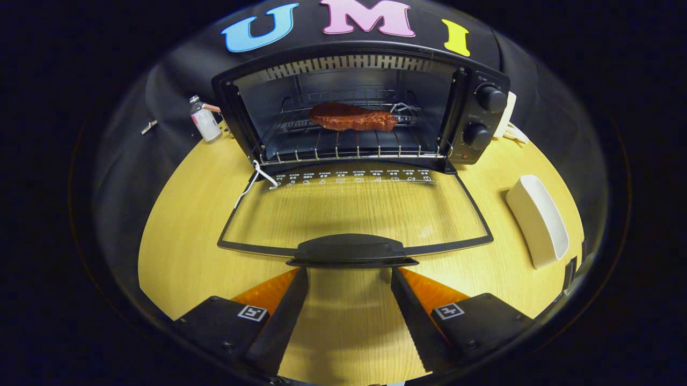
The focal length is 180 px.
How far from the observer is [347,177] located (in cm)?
23.1

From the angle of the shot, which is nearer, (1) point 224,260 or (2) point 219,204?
(1) point 224,260

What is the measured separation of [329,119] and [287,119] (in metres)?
0.131

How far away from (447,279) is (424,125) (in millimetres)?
237

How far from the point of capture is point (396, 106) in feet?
0.909

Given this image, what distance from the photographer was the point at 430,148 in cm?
21.1

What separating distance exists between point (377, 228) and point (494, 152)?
1.051 ft

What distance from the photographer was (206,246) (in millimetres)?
183

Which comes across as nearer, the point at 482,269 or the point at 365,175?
the point at 482,269

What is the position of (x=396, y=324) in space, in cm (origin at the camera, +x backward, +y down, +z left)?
(-11.9, 13.4, -4.5)

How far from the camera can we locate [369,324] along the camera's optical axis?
0.122 metres

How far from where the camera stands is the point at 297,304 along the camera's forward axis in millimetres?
104

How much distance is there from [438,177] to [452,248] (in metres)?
0.118

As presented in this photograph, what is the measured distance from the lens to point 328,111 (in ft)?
0.655

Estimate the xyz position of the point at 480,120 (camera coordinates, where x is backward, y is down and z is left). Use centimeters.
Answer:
(-14.3, -10.9, -15.8)

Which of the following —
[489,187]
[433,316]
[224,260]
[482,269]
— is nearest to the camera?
[433,316]

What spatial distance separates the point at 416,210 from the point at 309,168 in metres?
0.163

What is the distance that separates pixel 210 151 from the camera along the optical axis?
355 mm

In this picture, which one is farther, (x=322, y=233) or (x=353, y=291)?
(x=322, y=233)

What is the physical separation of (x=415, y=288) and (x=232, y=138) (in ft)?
1.733

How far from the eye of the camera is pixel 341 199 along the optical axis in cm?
21.2

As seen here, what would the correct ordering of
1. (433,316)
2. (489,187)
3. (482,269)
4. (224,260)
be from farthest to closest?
(489,187)
(224,260)
(482,269)
(433,316)

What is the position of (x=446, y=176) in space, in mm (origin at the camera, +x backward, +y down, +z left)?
(-219, -39, -138)
